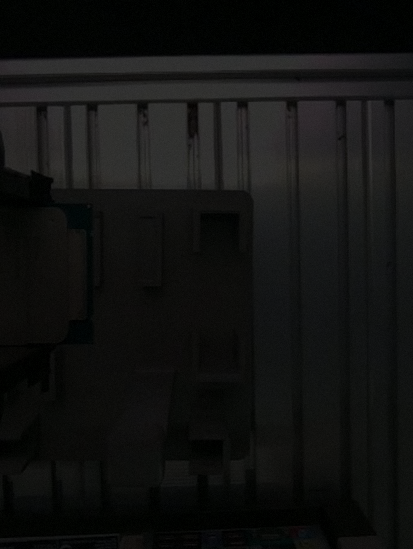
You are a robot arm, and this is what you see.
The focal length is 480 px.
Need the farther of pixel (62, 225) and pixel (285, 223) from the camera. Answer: pixel (285, 223)
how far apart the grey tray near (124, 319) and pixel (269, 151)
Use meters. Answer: 0.177 m
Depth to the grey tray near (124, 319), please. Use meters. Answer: 0.383 m
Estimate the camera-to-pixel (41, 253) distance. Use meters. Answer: 0.142 m
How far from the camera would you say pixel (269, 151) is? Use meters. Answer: 0.378 m
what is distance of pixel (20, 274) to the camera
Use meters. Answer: 0.142 m
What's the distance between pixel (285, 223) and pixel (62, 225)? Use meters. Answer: 0.265 m
